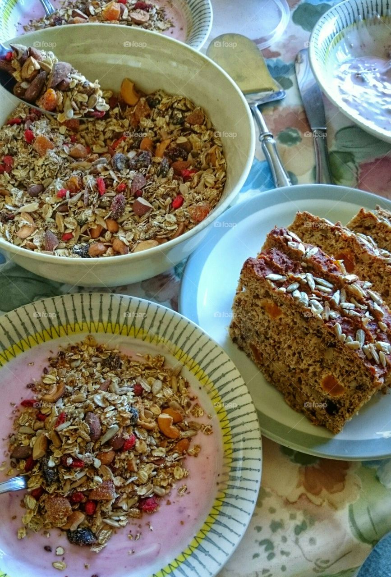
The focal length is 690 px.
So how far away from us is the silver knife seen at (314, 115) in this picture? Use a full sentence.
The silver knife seen at (314, 115) has a depth from the camera of 0.663 m.
